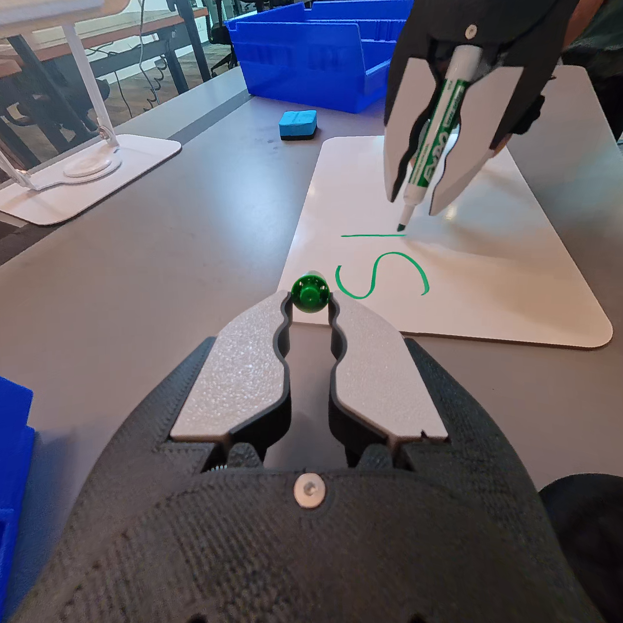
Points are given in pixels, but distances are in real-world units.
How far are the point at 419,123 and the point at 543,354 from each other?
7.29 inches

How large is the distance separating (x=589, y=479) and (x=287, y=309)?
0.522ft

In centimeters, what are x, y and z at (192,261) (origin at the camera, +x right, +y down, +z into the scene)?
(-11.3, -4.8, 24.8)

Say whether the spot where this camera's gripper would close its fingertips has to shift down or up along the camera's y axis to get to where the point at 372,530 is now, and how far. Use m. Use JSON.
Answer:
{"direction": "down", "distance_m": 0.046}

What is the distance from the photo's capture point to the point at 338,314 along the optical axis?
107 mm

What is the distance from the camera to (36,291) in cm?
23.9

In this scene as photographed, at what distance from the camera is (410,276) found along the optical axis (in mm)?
213

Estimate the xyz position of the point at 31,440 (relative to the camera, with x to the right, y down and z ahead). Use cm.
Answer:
(-16.7, 7.7, 15.6)

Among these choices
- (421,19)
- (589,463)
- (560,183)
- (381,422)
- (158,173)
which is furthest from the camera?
(158,173)

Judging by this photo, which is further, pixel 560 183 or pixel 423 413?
pixel 560 183

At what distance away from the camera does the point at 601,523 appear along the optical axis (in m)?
0.107

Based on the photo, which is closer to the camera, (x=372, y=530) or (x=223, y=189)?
(x=372, y=530)

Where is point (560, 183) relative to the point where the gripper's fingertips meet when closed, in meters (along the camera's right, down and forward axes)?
(0.258, -0.124, 0.126)

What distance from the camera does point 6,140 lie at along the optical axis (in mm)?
1301

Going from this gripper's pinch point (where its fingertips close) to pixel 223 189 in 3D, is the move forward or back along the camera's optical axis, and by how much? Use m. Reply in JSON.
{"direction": "forward", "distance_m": 0.177}

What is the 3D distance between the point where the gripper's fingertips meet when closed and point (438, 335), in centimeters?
9.9

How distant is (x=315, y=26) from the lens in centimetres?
37.2

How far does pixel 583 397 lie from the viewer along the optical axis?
0.491 feet

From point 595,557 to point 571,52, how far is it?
0.963m

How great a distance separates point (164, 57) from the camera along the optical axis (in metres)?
1.752

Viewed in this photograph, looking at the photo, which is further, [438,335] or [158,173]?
[158,173]

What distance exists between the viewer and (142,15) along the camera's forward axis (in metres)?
1.421

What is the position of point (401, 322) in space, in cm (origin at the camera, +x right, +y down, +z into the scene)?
(6.5, 0.8, 18.9)

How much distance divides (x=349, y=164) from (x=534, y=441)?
326 millimetres

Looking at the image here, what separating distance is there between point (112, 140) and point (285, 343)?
50.5cm

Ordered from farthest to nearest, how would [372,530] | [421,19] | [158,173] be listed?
1. [158,173]
2. [421,19]
3. [372,530]

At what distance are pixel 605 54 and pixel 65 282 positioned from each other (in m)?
1.049
